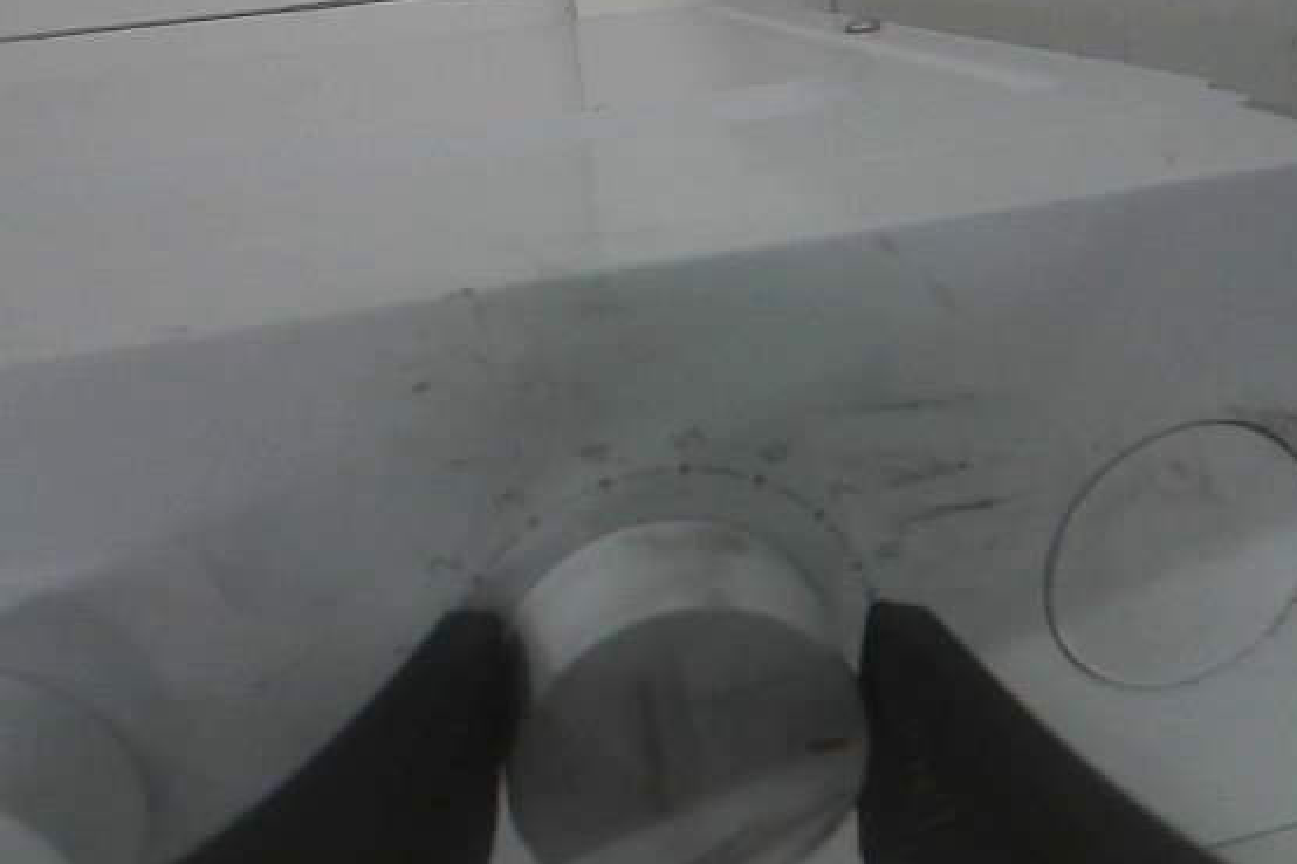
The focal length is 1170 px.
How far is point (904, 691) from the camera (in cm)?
10.0
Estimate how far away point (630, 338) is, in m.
0.116
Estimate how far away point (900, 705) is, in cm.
10.1
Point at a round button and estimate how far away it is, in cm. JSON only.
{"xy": [1185, 556], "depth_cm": 13.9}
